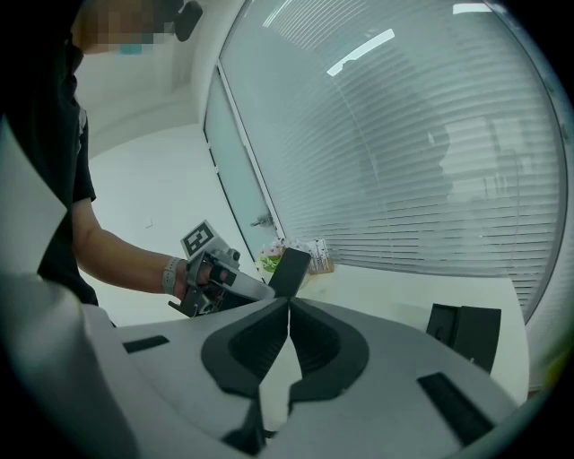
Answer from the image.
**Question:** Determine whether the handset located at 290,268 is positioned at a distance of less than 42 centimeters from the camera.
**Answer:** Yes

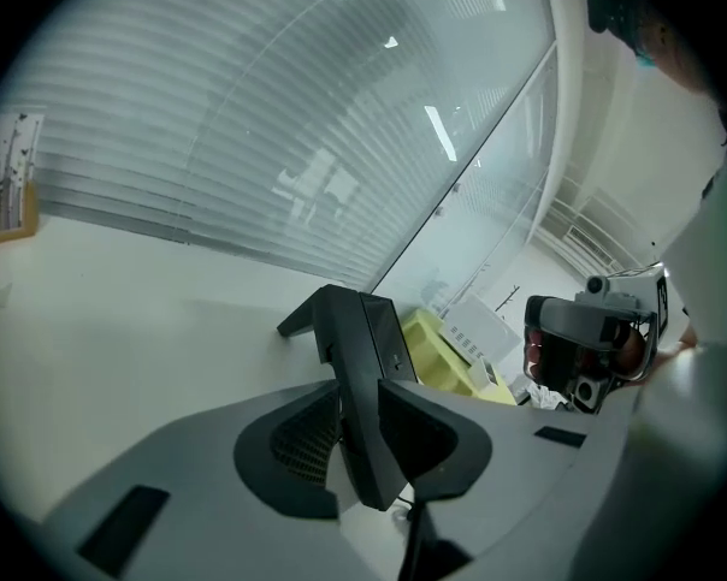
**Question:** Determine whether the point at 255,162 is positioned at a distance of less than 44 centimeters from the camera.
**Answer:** Yes

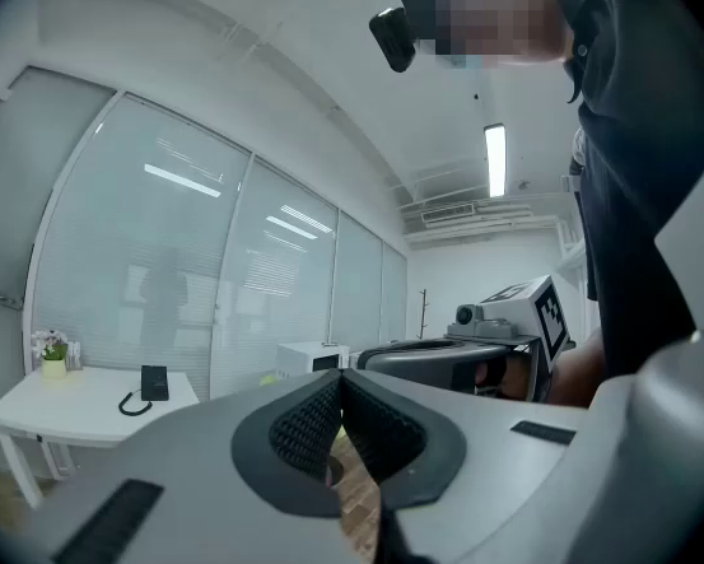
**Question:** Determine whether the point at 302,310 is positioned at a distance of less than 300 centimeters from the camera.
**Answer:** Yes

